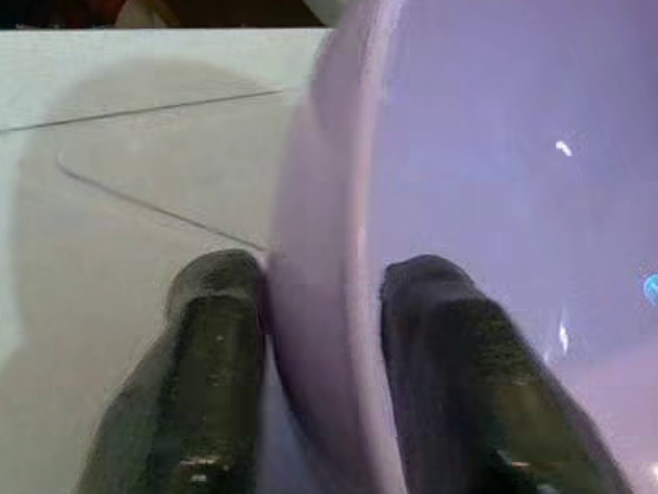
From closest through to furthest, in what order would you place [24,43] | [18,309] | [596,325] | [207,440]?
[207,440] → [18,309] → [24,43] → [596,325]

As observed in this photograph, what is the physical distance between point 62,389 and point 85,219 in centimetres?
3.2

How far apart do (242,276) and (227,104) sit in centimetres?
7.3

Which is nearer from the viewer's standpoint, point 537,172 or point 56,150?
point 56,150

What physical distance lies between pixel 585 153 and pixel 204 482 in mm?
120

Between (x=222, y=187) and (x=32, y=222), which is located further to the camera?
(x=222, y=187)

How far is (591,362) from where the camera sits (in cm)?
15.5

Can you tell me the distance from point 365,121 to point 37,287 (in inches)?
2.26

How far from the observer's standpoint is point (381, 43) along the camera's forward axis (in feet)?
0.235

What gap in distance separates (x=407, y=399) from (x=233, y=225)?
66 millimetres

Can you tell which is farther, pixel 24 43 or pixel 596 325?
pixel 596 325

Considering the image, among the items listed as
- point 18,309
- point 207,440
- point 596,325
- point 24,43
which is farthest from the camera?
point 596,325

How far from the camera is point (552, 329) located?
0.150 meters

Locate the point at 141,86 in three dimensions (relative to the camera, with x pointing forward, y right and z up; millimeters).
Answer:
(138, -41, 35)

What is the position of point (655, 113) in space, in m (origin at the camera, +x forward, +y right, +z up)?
(0.149, 0.071, 0.029)

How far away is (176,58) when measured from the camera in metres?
0.152

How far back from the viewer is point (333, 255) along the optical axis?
2.95 inches

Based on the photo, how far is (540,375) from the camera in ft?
0.228

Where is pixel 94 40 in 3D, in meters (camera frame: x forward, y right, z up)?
(0.137, -0.051, 0.045)

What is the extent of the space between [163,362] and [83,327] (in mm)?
25

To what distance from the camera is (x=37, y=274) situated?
0.315 feet

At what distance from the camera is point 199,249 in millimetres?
118

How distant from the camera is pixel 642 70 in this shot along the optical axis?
0.468 ft
